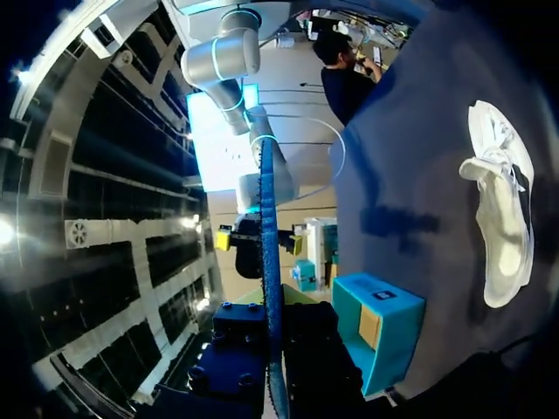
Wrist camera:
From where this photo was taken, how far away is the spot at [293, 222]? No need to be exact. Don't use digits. two hundred twenty-nine centimetres
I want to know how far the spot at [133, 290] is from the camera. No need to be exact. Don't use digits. two hundred ninety-eight centimetres
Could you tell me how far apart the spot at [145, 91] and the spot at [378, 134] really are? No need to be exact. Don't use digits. five hundred thirty-two centimetres
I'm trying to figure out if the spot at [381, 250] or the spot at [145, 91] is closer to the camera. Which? the spot at [381, 250]
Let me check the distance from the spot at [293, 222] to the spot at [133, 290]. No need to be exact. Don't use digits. three hundred ninety-two centimetres
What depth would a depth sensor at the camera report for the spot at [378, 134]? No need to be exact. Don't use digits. fifty centimetres
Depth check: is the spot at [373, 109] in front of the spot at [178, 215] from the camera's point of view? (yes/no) yes
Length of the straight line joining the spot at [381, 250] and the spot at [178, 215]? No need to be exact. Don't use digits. five hundred fifty-seven centimetres
